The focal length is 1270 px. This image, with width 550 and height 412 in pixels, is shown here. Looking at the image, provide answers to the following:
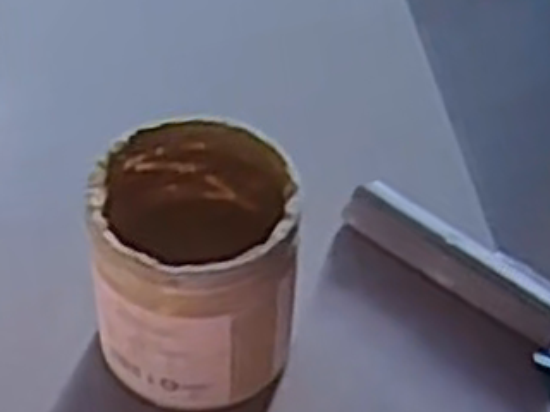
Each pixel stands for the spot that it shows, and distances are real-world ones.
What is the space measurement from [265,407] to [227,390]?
2.3 centimetres

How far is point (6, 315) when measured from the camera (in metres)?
0.554

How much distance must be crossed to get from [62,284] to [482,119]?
2.642 feet

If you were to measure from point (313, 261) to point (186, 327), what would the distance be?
0.107 m

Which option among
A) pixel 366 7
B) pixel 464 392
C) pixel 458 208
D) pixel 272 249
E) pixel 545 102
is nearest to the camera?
pixel 272 249

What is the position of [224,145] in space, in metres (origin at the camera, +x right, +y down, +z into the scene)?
(-0.020, -0.025, 0.515)

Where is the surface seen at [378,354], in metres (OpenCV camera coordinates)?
(0.045, 0.065, 0.552)

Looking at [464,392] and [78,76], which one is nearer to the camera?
[464,392]

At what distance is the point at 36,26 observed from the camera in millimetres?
664

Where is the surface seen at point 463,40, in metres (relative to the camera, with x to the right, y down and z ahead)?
(0.197, -0.174, 1.325)

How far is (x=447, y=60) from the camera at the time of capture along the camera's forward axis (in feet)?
4.314

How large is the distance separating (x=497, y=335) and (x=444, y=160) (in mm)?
107

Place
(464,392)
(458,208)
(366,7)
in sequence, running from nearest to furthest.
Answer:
(464,392) → (458,208) → (366,7)

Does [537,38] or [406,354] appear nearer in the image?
[406,354]

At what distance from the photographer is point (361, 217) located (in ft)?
1.929

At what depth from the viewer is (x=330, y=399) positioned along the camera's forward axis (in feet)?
1.763

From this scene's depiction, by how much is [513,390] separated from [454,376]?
0.085ft

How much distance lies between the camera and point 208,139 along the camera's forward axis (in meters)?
0.517

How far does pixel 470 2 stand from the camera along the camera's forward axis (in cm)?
134.2

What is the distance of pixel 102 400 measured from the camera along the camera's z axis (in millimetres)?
527

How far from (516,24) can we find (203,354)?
2.955 feet

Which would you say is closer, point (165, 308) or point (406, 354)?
point (165, 308)

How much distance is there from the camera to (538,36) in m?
1.304
